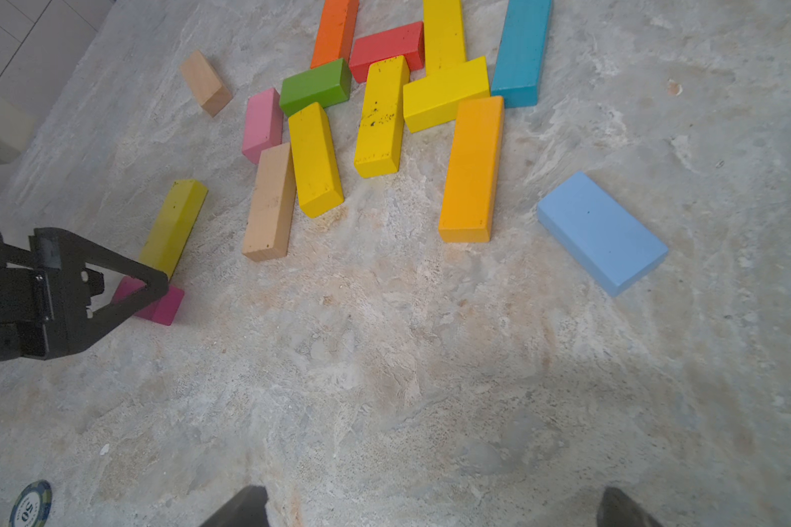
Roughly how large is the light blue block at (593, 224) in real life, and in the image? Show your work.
Actual size ≈ 6.2 cm
Edges: (557, 186), (643, 276)
Apparent size = sqrt((643 - 557)^2 + (276 - 186)^2) = 124 px
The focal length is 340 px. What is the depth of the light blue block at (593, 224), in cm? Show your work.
Depth = focal length * actual size / apparent size = 340 * 6.2 / 124 = 17.0 cm
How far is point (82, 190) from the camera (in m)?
0.397
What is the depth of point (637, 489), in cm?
14.6
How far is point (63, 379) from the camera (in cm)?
29.7
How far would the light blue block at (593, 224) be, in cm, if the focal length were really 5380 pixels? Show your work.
Depth = focal length * actual size / apparent size = 5380 * 6.2 / 124 = 269.0 cm
